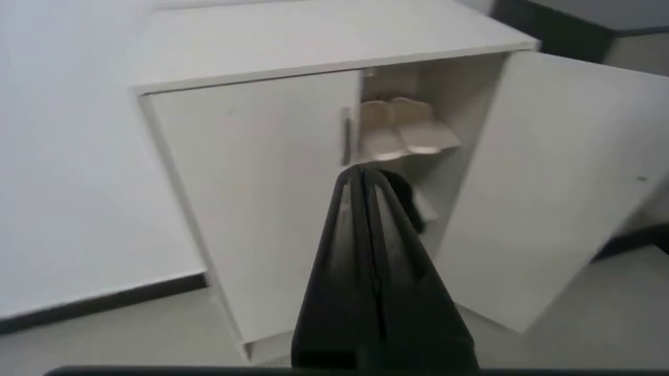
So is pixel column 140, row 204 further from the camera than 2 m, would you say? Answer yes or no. no
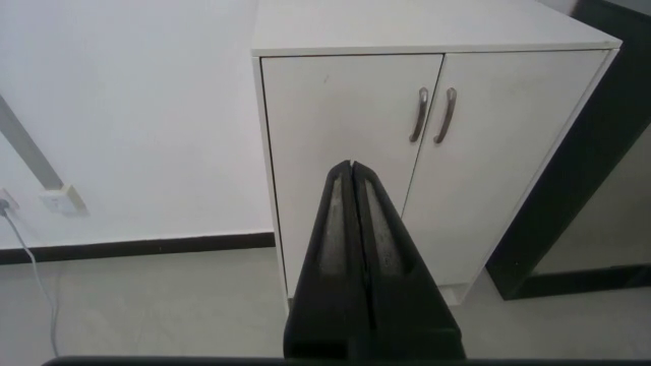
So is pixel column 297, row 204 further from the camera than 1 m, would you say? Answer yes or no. no
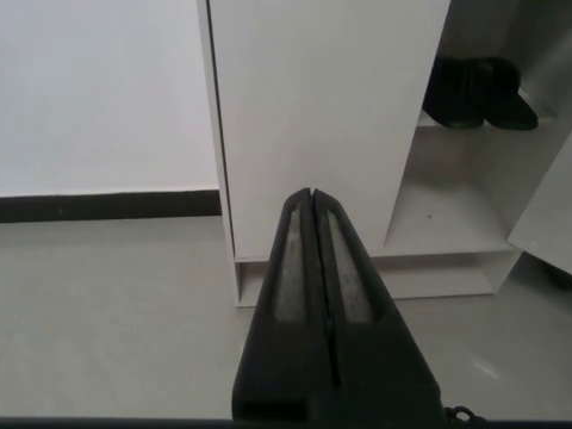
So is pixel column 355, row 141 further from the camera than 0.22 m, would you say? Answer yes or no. yes
